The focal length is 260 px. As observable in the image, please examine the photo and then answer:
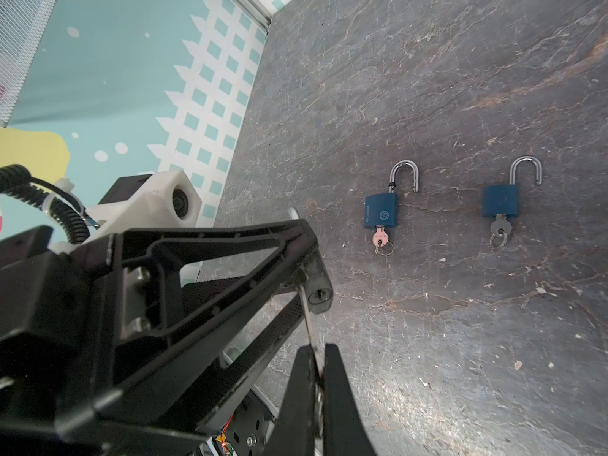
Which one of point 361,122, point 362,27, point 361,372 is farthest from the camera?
point 362,27

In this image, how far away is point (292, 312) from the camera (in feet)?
0.423

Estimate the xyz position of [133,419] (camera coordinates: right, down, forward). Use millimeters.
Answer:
(-49, 52, 79)

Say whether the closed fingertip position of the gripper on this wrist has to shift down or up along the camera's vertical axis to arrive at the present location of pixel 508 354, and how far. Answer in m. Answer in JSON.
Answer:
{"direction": "down", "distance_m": 0.043}

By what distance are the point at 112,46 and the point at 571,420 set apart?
79.5 cm

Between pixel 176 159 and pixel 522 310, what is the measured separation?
0.664m

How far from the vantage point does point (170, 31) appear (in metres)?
0.573

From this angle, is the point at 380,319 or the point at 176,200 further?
the point at 380,319

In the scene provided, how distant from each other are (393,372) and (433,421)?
45 millimetres

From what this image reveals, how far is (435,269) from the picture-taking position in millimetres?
237

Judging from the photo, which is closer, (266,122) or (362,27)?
(362,27)

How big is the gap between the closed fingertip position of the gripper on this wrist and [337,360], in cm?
1.5

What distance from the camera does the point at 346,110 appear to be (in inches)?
14.60

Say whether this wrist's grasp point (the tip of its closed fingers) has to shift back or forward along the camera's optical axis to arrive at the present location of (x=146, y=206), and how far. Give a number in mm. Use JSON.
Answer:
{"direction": "forward", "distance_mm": 60}

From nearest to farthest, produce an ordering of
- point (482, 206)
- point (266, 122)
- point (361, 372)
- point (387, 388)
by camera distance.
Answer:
1. point (482, 206)
2. point (387, 388)
3. point (361, 372)
4. point (266, 122)

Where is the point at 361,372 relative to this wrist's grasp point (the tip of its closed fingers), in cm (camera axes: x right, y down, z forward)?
(5.6, 9.4, 17.3)

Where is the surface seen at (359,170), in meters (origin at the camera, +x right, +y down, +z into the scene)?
(0.074, -0.072, 0.330)

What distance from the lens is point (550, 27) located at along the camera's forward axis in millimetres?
207

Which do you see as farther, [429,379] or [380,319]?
[380,319]

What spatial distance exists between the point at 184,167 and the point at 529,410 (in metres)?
0.684

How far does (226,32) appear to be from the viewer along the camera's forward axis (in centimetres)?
64.9

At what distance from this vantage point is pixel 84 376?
0.076 metres

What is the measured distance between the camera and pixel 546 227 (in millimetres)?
185

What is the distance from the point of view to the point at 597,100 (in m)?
0.177

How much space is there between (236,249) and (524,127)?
0.257 m

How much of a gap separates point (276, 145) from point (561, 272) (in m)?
0.433

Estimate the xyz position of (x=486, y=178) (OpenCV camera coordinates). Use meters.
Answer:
(0.168, -0.042, 0.221)
